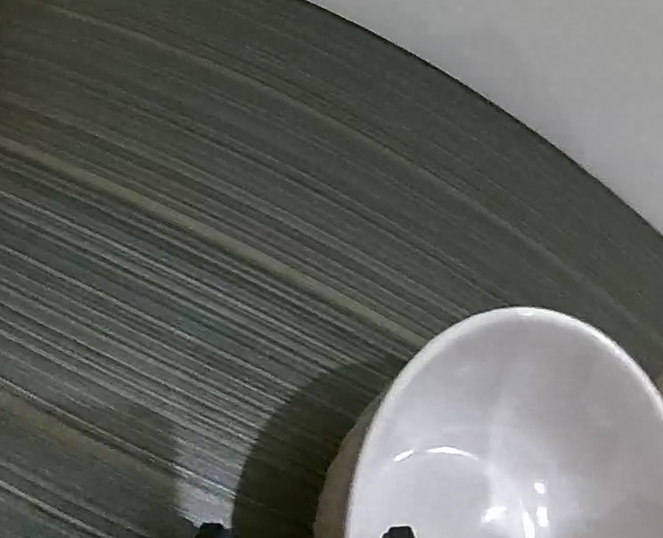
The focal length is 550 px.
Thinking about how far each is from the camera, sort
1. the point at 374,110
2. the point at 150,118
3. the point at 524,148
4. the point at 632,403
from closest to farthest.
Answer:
the point at 632,403, the point at 150,118, the point at 374,110, the point at 524,148

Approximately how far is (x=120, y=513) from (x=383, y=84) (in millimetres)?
205

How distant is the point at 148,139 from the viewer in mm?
186

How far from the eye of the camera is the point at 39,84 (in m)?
0.182

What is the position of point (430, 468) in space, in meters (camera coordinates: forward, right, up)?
(0.153, 0.030, -0.058)

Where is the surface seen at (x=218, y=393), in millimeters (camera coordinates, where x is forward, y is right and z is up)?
(155, -33, -36)

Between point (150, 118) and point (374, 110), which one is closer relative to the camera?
point (150, 118)

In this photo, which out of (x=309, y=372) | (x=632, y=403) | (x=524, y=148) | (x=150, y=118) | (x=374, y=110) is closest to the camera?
(x=632, y=403)

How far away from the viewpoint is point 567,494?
5.99 inches

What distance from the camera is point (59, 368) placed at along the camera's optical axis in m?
0.141

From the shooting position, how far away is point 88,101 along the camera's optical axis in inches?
7.33

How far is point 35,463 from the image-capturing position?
12.7 centimetres

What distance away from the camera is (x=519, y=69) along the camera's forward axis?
0.250 meters

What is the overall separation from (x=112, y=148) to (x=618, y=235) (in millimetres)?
241

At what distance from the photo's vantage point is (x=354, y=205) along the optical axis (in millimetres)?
203

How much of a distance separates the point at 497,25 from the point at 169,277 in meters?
0.190

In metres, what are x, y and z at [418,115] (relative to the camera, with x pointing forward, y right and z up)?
(0.240, 0.039, 0.071)

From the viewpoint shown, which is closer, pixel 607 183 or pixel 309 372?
pixel 309 372

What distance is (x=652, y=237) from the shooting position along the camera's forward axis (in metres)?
0.277

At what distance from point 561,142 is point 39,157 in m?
0.244

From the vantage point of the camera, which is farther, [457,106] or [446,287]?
[457,106]

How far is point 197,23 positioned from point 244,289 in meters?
0.132

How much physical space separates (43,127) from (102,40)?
53 millimetres
